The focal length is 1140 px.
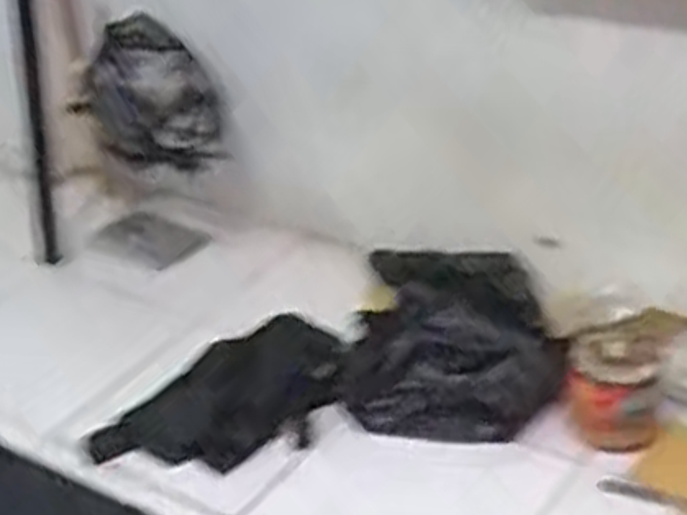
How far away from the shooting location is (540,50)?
1992 millimetres

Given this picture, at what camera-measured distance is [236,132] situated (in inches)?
94.49

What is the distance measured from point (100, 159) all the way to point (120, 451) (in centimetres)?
72.0

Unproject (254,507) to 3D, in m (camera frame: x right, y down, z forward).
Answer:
(-0.140, 0.395, 1.795)

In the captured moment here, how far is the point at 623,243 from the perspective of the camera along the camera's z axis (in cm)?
209.1

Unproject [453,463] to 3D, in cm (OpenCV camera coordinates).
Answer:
(17.6, 32.9, 181.8)

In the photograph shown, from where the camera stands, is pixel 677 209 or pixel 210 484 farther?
pixel 677 209

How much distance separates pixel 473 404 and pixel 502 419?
5.3cm

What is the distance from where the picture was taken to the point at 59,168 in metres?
2.308

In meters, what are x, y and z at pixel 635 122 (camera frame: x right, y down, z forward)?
(0.514, -0.238, 2.004)

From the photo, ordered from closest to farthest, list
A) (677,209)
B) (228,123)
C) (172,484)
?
(172,484) < (677,209) < (228,123)

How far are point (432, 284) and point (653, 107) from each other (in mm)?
493

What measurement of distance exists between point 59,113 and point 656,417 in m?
1.209

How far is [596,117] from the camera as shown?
2.036 m

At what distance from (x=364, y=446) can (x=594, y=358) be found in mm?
392

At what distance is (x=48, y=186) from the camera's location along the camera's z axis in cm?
228.9

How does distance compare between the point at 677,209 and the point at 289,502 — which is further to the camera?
the point at 677,209

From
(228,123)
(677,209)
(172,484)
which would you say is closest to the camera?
(172,484)

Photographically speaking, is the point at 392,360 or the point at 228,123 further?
the point at 228,123

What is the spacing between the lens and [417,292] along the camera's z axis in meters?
1.997

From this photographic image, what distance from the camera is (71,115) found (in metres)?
2.154

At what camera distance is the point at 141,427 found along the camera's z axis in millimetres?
1851

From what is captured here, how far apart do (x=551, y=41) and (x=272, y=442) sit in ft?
2.716
